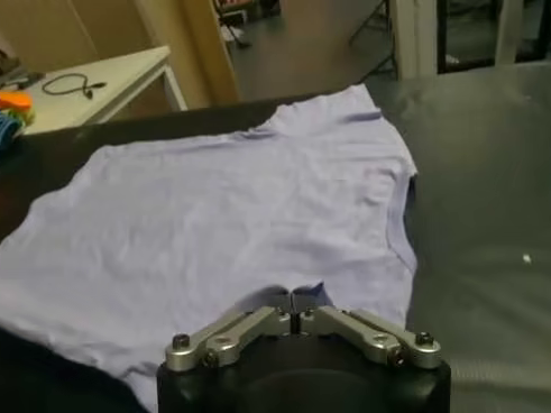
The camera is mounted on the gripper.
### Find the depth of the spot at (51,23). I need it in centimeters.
Somewhere near 216.8 cm.

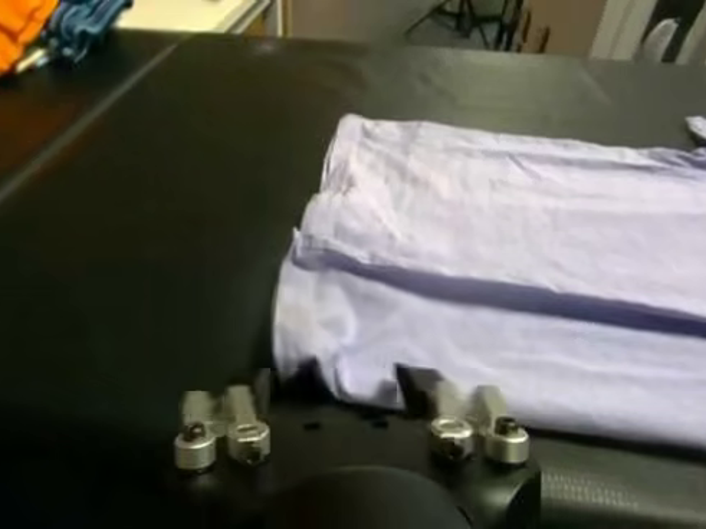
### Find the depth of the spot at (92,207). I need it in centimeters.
Somewhere near 34.7 cm.

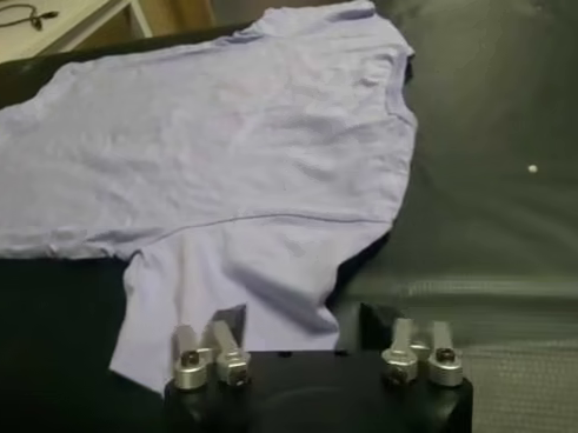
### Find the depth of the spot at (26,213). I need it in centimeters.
Somewhere near 38.2 cm.

